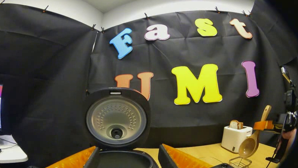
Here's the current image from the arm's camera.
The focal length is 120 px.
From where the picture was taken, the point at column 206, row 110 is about 27.5 in away.
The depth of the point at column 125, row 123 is 14.3 in.
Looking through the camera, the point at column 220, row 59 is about 28.5 in away.
